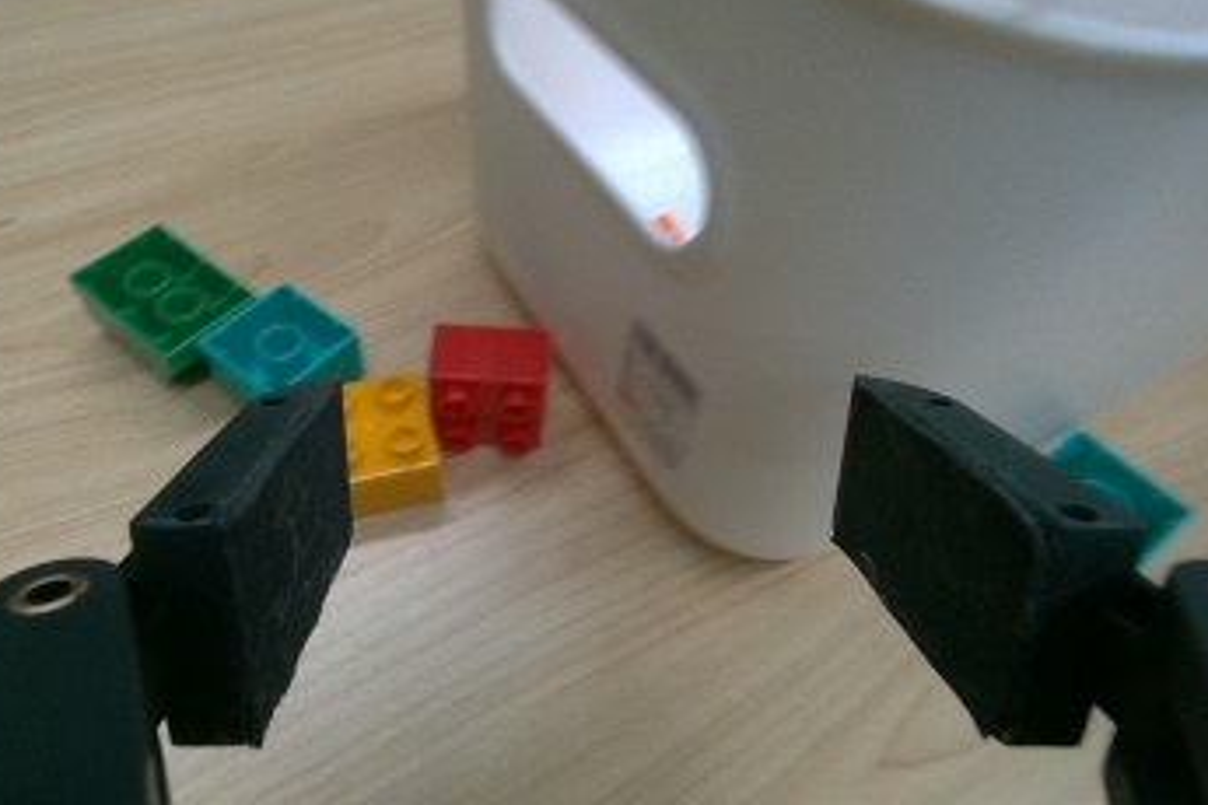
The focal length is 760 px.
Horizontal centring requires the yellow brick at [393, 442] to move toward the right.
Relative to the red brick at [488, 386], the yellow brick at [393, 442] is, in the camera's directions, 2.4 cm left, 1.4 cm down and 0.4 cm back.
